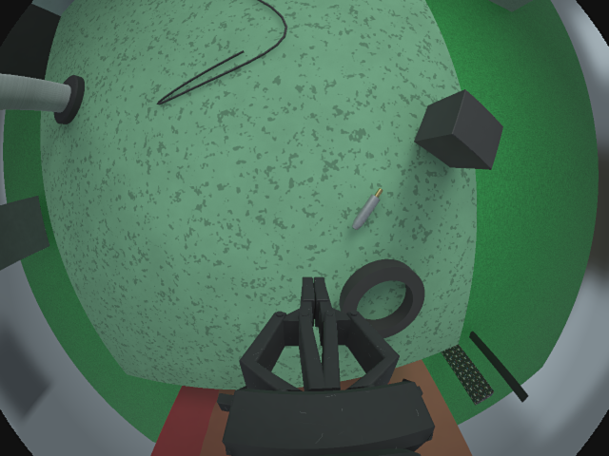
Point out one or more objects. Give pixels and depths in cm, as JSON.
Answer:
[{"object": "plug", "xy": [366, 210], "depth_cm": 23.0}, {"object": "block", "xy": [461, 132], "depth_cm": 14.8}]

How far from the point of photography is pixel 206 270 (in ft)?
0.847

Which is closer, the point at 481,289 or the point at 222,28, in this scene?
the point at 222,28

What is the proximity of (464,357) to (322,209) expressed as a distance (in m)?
1.657

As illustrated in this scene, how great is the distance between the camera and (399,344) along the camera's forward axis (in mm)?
297

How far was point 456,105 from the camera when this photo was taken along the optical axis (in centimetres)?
14.9

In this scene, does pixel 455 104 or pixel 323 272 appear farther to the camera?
pixel 323 272

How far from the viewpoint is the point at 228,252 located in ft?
0.827

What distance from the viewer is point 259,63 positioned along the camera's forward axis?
0.644 ft

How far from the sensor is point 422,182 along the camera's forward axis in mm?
233

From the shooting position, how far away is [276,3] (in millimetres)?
171

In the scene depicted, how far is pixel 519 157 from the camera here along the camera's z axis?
41.24 inches

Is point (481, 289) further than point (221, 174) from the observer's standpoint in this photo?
Yes

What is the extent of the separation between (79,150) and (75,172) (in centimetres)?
3.8

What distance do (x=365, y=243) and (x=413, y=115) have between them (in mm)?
165

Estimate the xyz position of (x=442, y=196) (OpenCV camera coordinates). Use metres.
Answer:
(0.174, -0.040, 0.238)

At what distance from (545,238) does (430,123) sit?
2.481 m

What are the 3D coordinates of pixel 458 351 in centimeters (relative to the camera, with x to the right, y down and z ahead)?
(110.8, 88.8, 114.3)
